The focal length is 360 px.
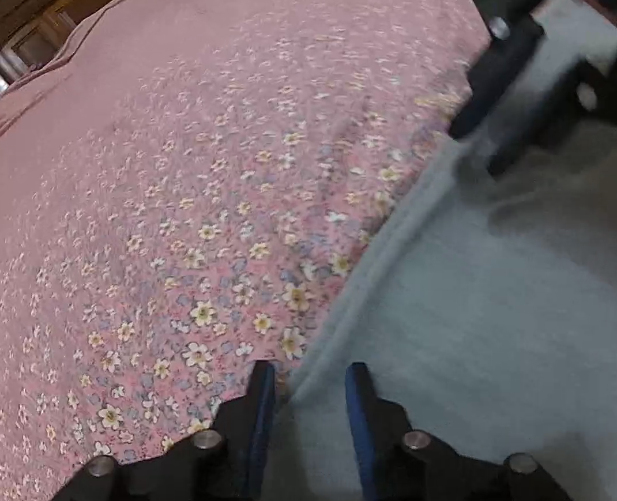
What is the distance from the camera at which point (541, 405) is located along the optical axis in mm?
100

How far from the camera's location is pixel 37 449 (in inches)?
6.04

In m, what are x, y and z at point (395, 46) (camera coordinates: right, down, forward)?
(0.071, -0.170, 0.254)

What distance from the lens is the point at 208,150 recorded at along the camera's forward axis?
24.4cm

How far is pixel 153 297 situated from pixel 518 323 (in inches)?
7.15

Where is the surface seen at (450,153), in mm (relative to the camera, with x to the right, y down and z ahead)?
(72, -51, 166)

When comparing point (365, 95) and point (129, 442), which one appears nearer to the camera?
point (129, 442)

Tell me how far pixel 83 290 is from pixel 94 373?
0.223 feet

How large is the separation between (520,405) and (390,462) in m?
0.067

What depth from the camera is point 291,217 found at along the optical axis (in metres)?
0.182

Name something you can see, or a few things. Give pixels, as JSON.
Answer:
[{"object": "dark wooden headboard", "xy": [34, 3]}]

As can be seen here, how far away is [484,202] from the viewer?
0.149 metres

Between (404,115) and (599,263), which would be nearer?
(599,263)

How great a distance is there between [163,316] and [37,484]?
0.498ft

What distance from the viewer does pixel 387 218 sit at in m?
0.165

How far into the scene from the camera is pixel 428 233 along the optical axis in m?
0.151

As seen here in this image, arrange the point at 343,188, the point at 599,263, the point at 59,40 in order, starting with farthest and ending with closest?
the point at 59,40 → the point at 343,188 → the point at 599,263

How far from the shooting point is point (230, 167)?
223 mm
